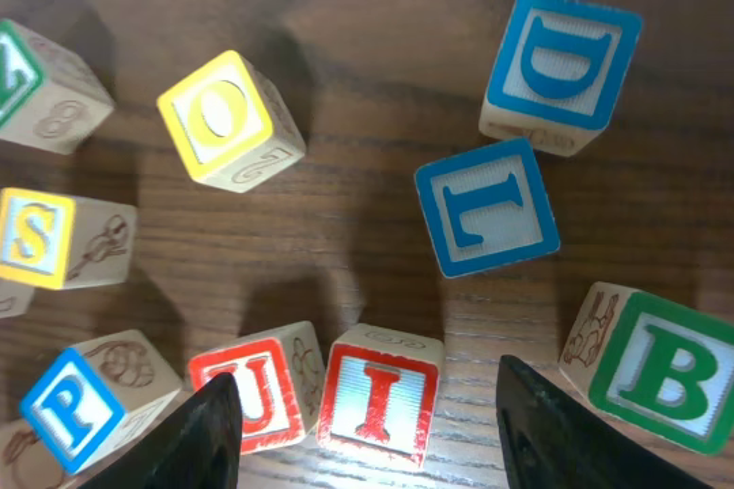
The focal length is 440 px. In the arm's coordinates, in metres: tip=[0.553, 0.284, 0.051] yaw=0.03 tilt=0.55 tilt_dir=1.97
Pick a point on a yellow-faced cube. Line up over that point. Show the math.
Yellow-faced cube: pixel (64, 235)
Going straight down, the gripper lands at: (373, 380)
Error right in the image ~ -0.100 m
Error up in the image ~ 0.039 m
Image right, in the arm's axes = (cos(yaw), sin(yaw)) = (cos(0.03), sin(0.03)) = (1.000, 0.030)
Image up, in the arm's axes = (-sin(yaw), cos(yaw)) = (-0.030, 1.000)
Move = error right * image right + error up * image up = -0.100 * (1.000, 0.030) + 0.039 * (-0.030, 1.000) = (-0.101, 0.036) m
Goal = tip + move = (0.553, 0.284) + (-0.101, 0.036) = (0.452, 0.320) m
Distance to move = sqrt((-0.101)**2 + 0.036**2) = 0.107 m
Already lined up (within 0.02 m)? 0.107 >= 0.02, so no
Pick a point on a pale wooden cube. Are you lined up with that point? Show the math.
Pale wooden cube: pixel (40, 102)
Going straight down, the gripper lands at: (373, 380)
Error right in the image ~ -0.114 m
Error up in the image ~ 0.085 m
Image right, in the arm's axes = (cos(yaw), sin(yaw)) = (cos(0.03), sin(0.03)) = (1.000, 0.030)
Image up, in the arm's axes = (-sin(yaw), cos(yaw)) = (-0.030, 1.000)
Move = error right * image right + error up * image up = -0.114 * (1.000, 0.030) + 0.085 * (-0.030, 1.000) = (-0.117, 0.082) m
Goal = tip + move = (0.553, 0.284) + (-0.117, 0.082) = (0.436, 0.366) m
Distance to move = sqrt((-0.117)**2 + 0.082**2) = 0.143 m
Lined up (within 0.02 m)? 0.143 >= 0.02, so no
